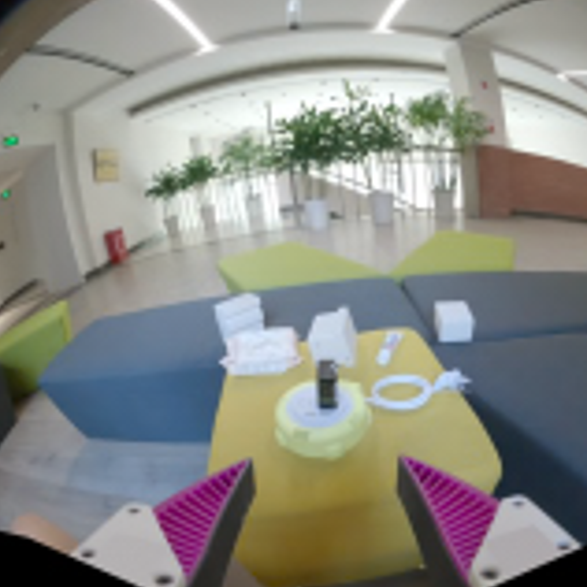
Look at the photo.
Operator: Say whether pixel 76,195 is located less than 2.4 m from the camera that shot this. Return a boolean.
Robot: False
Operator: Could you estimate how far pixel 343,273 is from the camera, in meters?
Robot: Approximately 1.282 m.
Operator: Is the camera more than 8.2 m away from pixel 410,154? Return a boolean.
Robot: False
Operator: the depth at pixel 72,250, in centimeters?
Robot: The camera is 399.2 cm from pixel 72,250.
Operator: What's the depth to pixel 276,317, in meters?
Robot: That's 0.952 m.
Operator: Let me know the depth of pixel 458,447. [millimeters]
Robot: It's roughly 368 mm from the lens.
